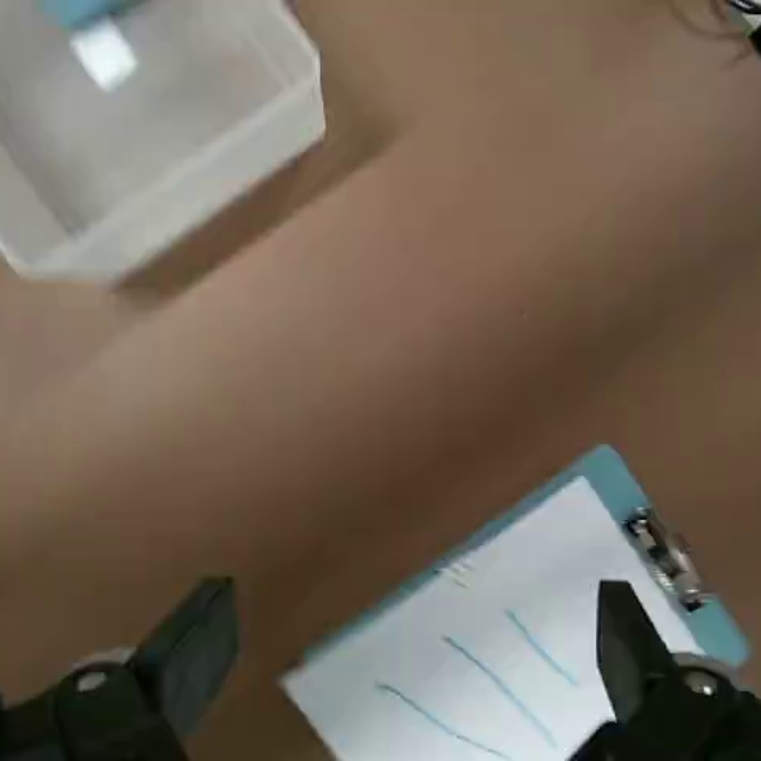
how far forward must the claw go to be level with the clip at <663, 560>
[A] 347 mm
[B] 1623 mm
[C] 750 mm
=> [A]
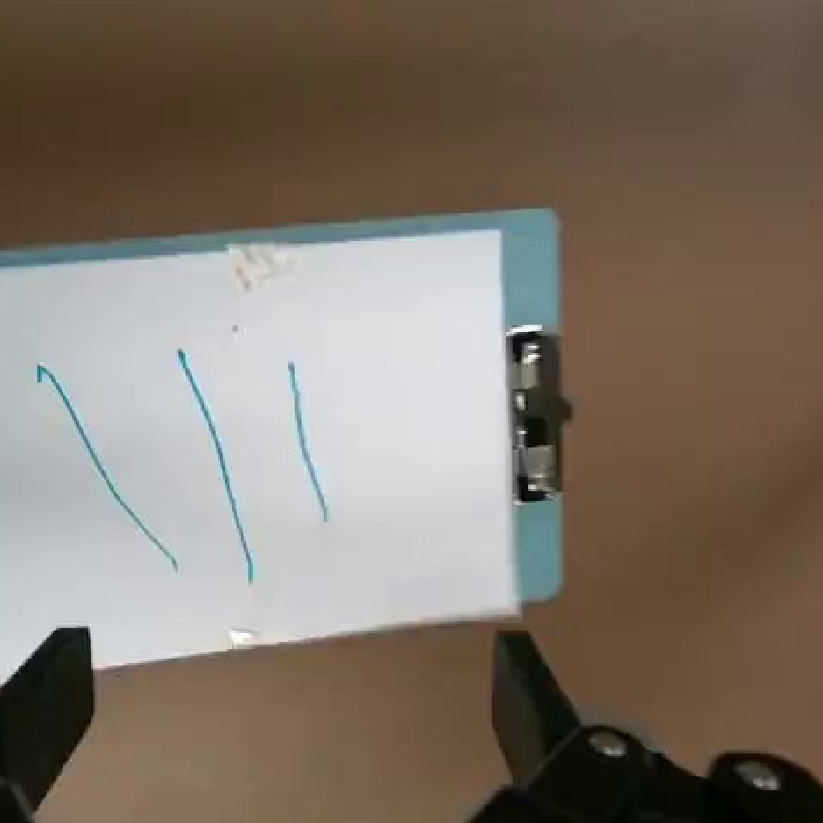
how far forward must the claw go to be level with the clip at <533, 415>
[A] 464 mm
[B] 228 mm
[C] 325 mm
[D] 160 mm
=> [B]
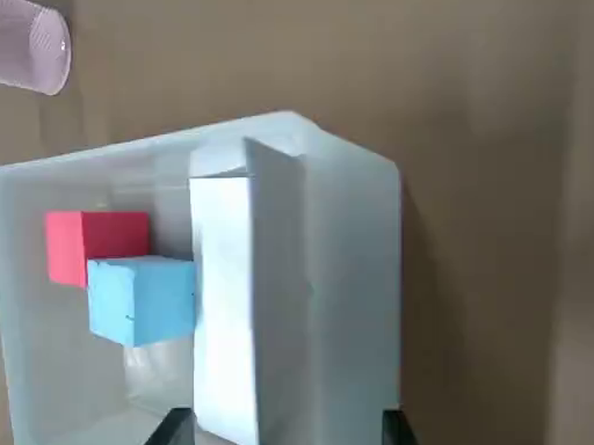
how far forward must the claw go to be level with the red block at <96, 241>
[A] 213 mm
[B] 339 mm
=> [A]
